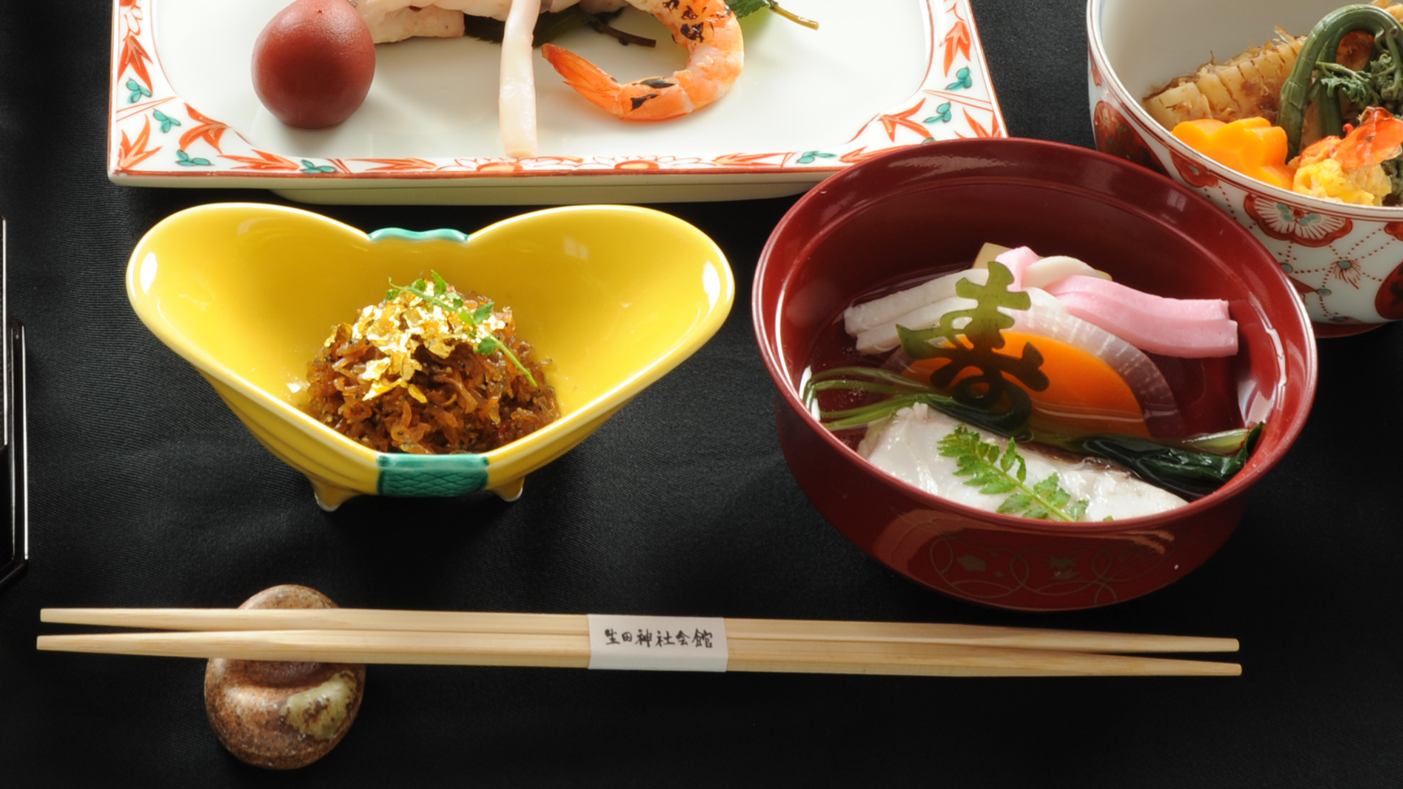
In actual size, the bigger of the wooden chopstick at (577, 650) and the yellow heart-shaped bowl at (335, 273) is the wooden chopstick.
